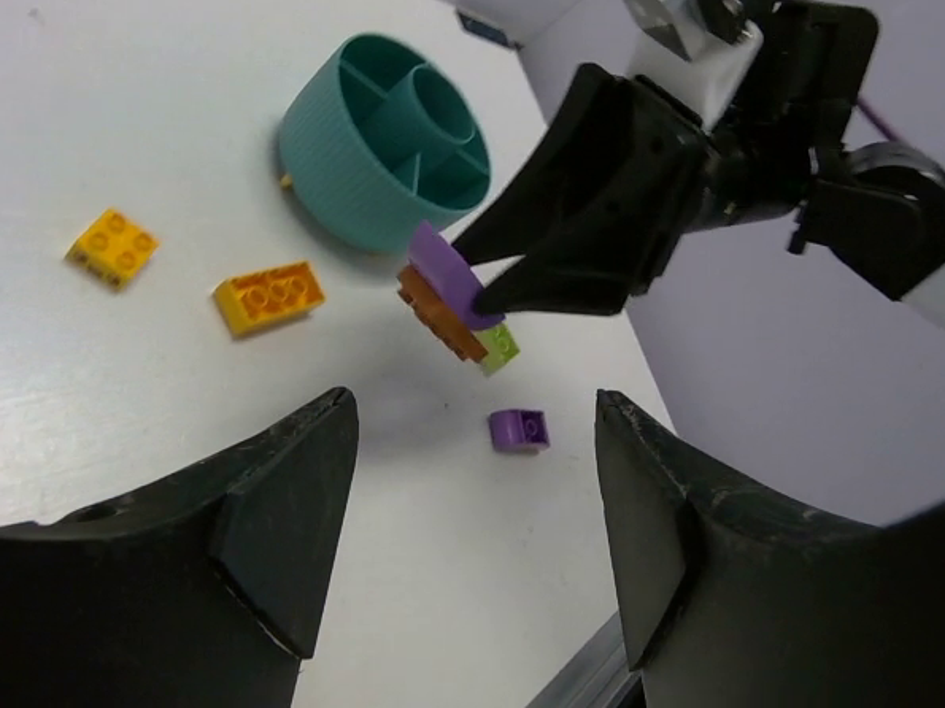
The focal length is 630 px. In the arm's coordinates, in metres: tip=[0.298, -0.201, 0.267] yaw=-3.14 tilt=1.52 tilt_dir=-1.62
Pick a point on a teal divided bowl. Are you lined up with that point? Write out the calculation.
Teal divided bowl: pixel (386, 137)
Spot straight below the gripper: (97, 576)
Gap right in the picture ≈ 0.057 m
Gap up in the picture ≈ 0.296 m
Picture right, in the arm's axes = (cos(yaw), sin(yaw)) = (cos(-3.14), sin(-3.14)) = (-1.000, -0.002)
Picture up, in the arm's axes = (-sin(yaw), cos(yaw)) = (0.002, -1.000)
Move = gap right × picture right + gap up × picture up = 0.057 × (-1.000, -0.002) + 0.296 × (0.002, -1.000) = (-0.056, -0.296) m
Target = tip + move = (0.298, -0.201) + (-0.056, -0.296) = (0.242, -0.497) m
Distance to move = √((-0.056)² + (-0.296)²) = 0.301 m
Lined up (within 0.02 m)? 0.301 ≥ 0.02, so no
